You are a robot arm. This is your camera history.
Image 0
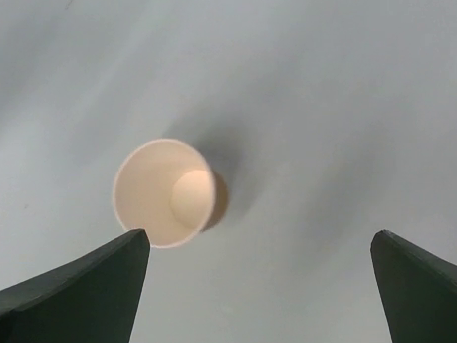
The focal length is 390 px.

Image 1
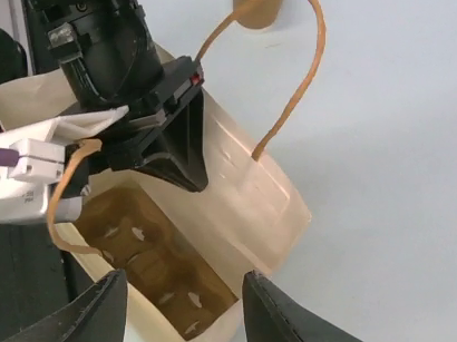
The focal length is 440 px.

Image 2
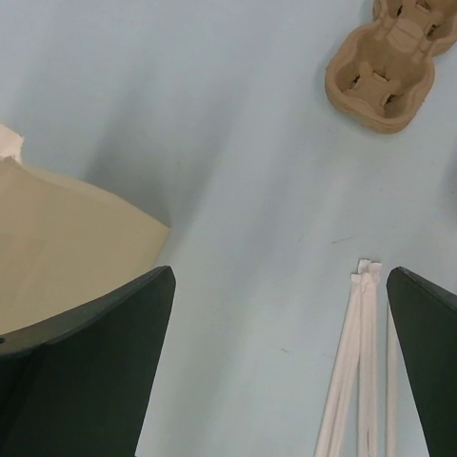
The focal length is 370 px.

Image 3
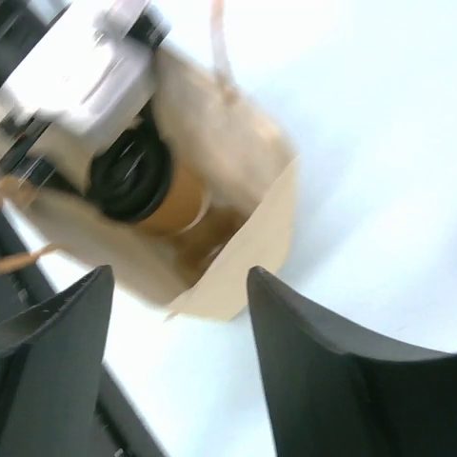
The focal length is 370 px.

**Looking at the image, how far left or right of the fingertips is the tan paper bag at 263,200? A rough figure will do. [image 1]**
Right by 6 centimeters

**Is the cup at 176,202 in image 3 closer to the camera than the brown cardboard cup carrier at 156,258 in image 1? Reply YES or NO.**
YES

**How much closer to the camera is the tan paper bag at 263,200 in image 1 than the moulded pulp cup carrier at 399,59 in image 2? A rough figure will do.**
9 centimeters

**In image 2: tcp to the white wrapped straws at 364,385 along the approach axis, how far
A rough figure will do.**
About 4 centimeters

